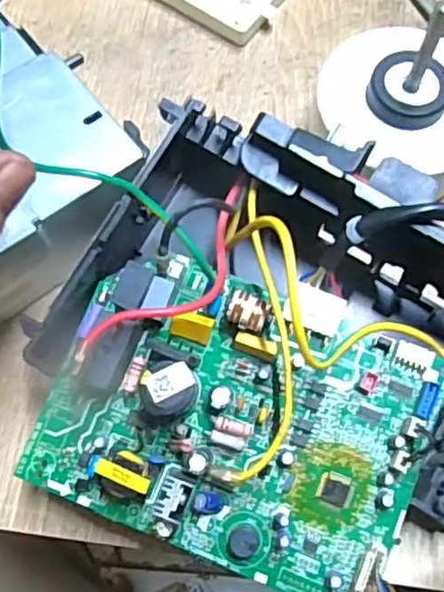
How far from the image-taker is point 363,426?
0.904 feet

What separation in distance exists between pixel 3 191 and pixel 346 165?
13.0 centimetres

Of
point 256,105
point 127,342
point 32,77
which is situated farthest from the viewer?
point 256,105

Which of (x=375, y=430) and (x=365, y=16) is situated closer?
(x=375, y=430)

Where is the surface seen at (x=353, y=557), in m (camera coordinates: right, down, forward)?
(0.054, 0.108, 0.265)

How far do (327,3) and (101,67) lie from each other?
150 mm

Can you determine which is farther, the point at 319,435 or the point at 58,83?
the point at 58,83

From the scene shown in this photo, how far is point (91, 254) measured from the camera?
26.9 centimetres

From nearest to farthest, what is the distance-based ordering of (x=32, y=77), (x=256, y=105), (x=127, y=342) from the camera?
(x=127, y=342)
(x=32, y=77)
(x=256, y=105)

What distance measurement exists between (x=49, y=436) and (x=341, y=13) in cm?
31.3

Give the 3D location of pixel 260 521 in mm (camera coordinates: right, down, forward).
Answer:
(16, 95, 269)

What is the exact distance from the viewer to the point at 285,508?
269 millimetres

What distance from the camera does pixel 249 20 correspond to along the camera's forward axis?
15.64 inches

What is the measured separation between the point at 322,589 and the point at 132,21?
34.1cm

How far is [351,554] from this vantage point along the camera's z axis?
0.871 feet

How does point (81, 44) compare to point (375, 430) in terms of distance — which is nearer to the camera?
point (375, 430)

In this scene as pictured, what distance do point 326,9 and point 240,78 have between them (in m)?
0.077

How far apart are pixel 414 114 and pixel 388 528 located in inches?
7.65

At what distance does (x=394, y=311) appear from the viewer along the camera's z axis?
31.9 cm

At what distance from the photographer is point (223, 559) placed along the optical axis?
0.267 m

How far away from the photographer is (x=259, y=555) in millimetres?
267

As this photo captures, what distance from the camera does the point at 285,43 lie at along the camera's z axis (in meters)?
0.402

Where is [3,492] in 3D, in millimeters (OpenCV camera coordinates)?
(-105, 94, 309)
